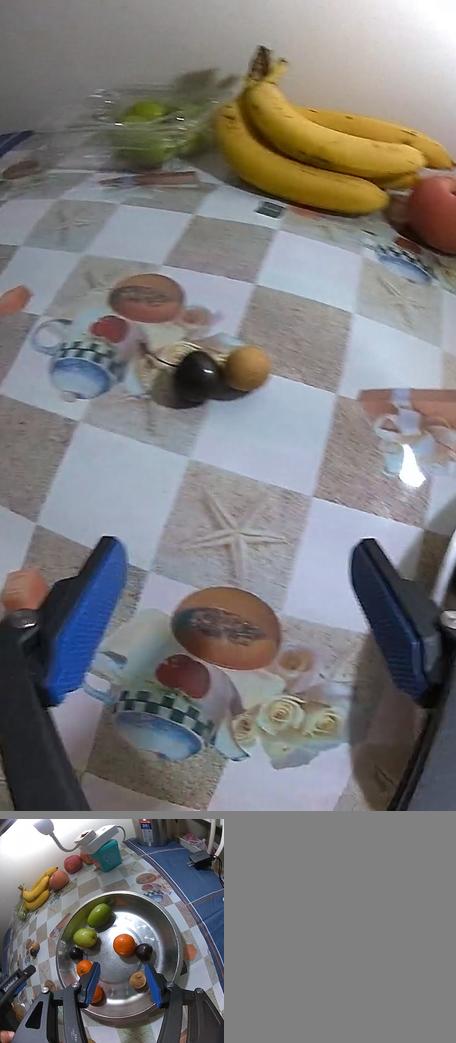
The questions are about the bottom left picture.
distance camera the metal bowl at 177,939
I need it in centimetres. Just the number.
Answer:
13.5
How much extra distance from the camera does the surface at 61,873 have compared with the surface at 105,1010, in centimetres? Just the number.
Answer:
15.4
Looking at this photo, would you say the surface at 172,924 is nearer to the camera than the surface at 40,891? Yes or no?
Answer:
yes
How much distance separates the camera from the surface at 111,933, in centimetres? Just the number.
Answer:
21.0
